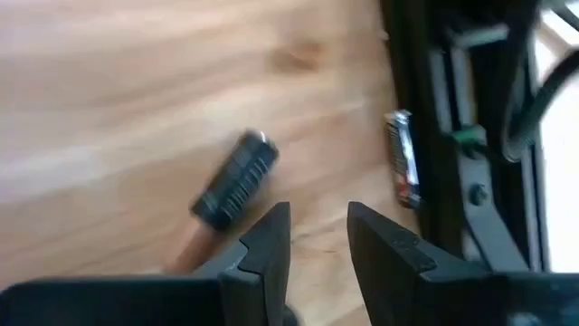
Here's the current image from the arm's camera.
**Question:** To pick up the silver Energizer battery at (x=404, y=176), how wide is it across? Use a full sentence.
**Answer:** Side to side, the width of the silver Energizer battery at (x=404, y=176) is about 1.1 cm.

